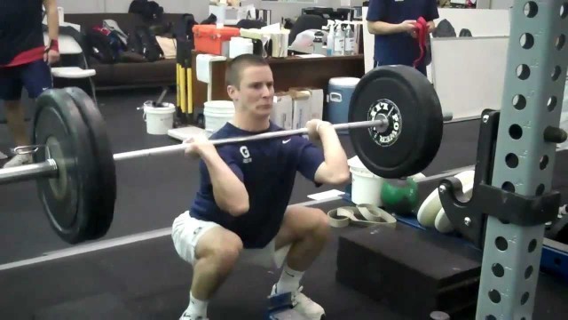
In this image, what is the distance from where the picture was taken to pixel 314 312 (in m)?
2.30

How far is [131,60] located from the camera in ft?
20.8

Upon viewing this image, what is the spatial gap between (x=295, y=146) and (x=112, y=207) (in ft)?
2.47

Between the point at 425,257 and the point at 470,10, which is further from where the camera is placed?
the point at 470,10

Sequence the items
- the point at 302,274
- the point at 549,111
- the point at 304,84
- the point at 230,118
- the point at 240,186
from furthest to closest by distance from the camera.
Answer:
the point at 304,84 → the point at 230,118 → the point at 302,274 → the point at 240,186 → the point at 549,111

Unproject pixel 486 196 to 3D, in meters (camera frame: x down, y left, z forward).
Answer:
(0.09, -0.50, 1.61)

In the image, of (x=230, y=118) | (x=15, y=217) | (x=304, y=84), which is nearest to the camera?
(x=15, y=217)

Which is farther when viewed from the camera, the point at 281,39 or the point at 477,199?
the point at 281,39

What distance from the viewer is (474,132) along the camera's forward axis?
556 cm

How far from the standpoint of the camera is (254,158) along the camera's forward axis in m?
2.10

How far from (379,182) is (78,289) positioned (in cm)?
157

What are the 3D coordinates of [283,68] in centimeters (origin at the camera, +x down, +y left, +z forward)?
(-72, 0, 520)

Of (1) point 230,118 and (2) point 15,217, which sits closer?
(2) point 15,217

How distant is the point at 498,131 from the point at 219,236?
0.90 meters

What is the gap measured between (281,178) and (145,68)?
4553 millimetres

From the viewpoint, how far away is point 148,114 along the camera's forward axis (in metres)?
4.93

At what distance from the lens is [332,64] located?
5469 millimetres

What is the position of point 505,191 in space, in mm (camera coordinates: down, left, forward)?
(75, -528, 1564)

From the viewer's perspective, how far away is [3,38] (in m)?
3.62

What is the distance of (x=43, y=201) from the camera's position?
183 cm

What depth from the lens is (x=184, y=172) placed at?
159 inches

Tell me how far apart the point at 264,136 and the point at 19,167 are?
68 centimetres

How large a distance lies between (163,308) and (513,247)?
1.34m
